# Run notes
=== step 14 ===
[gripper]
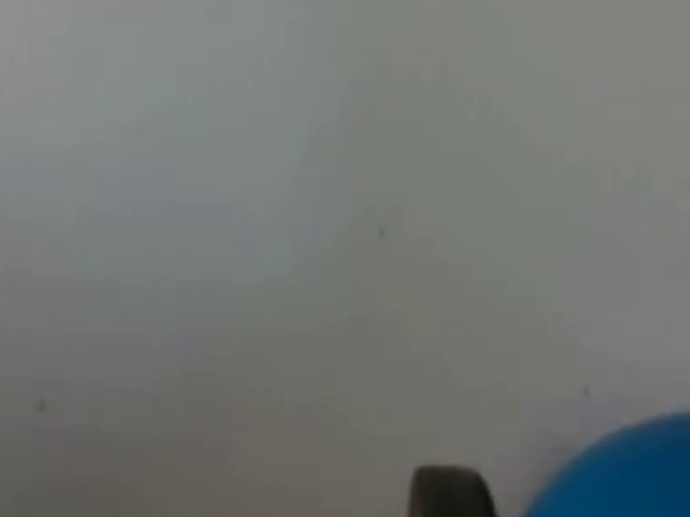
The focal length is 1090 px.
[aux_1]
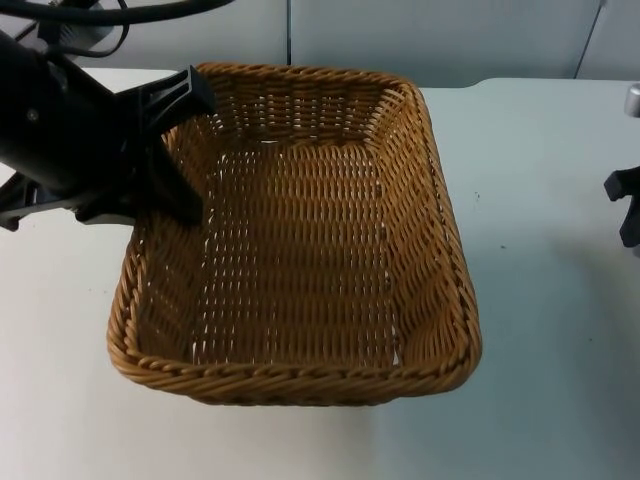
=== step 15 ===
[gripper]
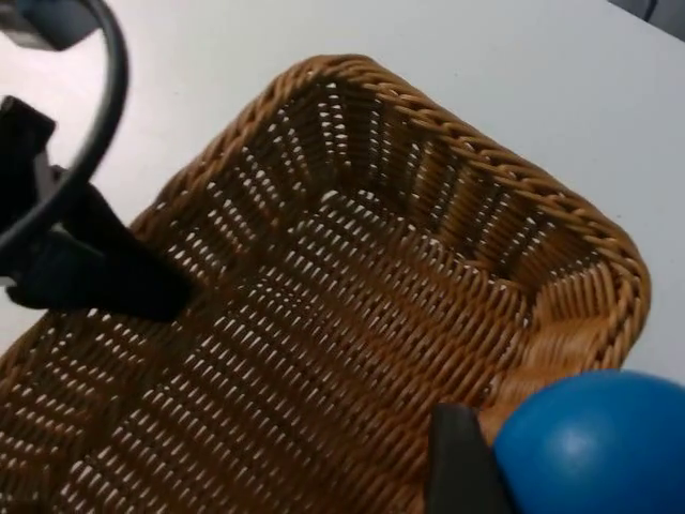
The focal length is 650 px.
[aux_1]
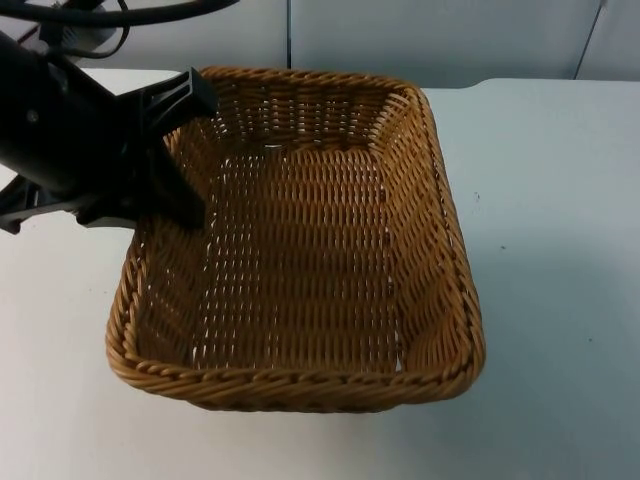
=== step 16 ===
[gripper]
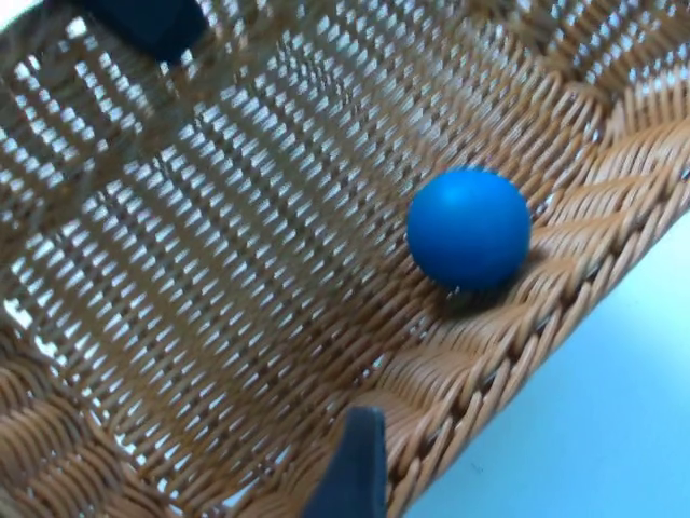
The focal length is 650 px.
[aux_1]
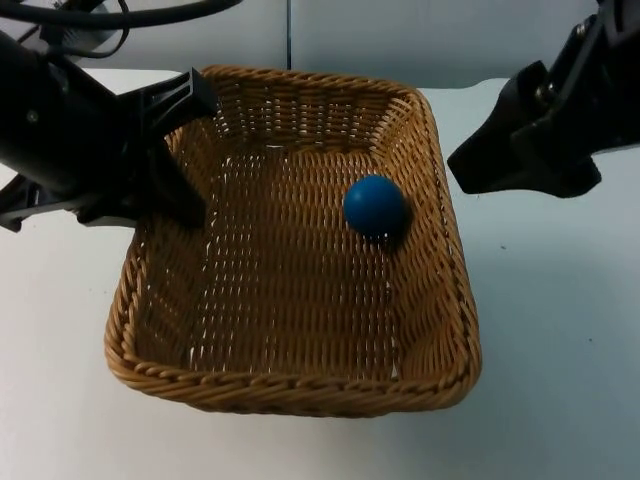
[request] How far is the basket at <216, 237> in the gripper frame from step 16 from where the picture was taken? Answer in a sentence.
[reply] It's roughly 0.268 metres from the lens.
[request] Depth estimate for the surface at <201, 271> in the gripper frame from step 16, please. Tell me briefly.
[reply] About 0.264 metres from the camera.
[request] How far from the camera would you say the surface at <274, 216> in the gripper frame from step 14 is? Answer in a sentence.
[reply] I'd estimate 0.142 metres.
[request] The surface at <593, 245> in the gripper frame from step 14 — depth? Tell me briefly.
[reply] About 0.143 metres from the camera.
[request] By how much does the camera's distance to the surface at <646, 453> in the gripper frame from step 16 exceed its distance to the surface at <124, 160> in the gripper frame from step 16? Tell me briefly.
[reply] 0.085 metres farther.
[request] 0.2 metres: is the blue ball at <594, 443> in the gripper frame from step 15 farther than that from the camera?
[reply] no
